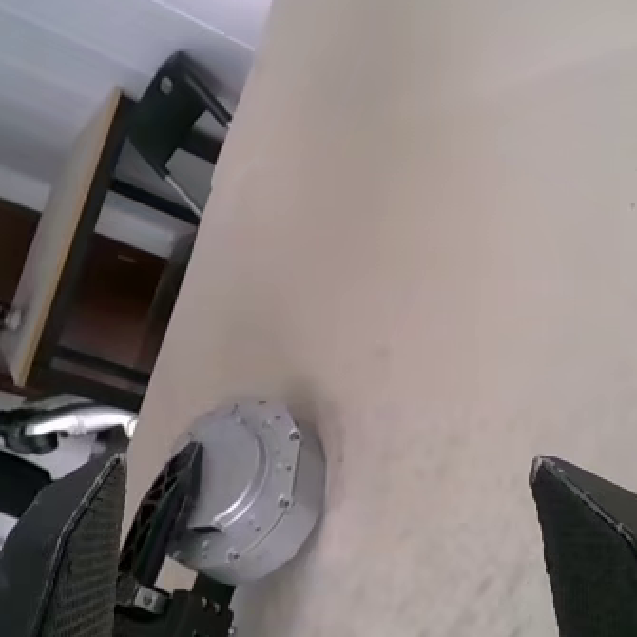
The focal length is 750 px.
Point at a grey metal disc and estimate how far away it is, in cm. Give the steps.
Location: (257, 514)
Edge pixels: (243, 581), (254, 401)
Size in pixels = √((254 − 243)² + (581 − 401)²) = 180 px
Physical size ≈ 9.0 cm
Distance = focal length × physical size / size in pixels = 750 × 9.0 / 180 = 37.5 cm
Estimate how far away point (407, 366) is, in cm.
32.7
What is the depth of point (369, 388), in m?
0.35
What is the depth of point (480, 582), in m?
0.25
